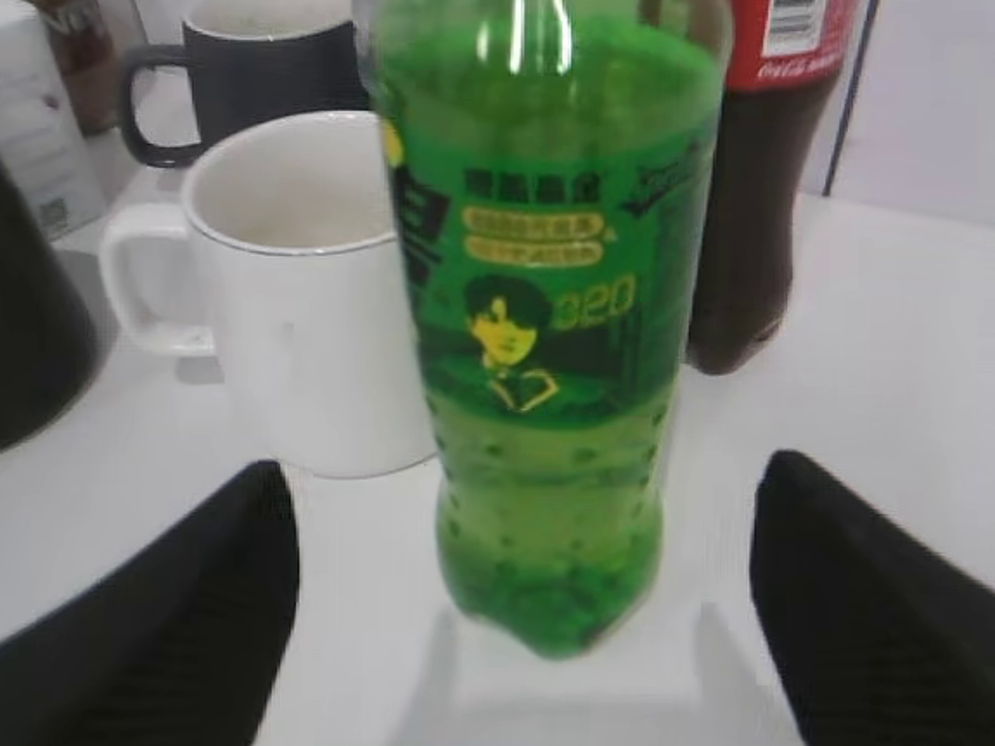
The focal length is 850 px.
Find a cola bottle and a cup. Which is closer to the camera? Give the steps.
Cola bottle: pixel (795, 9), depth: about 23.0 cm
Cup: pixel (282, 215), depth: about 28.1 cm
Compare the depths: 23.0 < 28.1
Answer: cola bottle
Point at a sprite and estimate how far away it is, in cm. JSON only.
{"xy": [547, 94], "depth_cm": 12.6}
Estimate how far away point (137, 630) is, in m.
0.076
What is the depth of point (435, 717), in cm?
19.7
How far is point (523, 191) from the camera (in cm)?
13.3
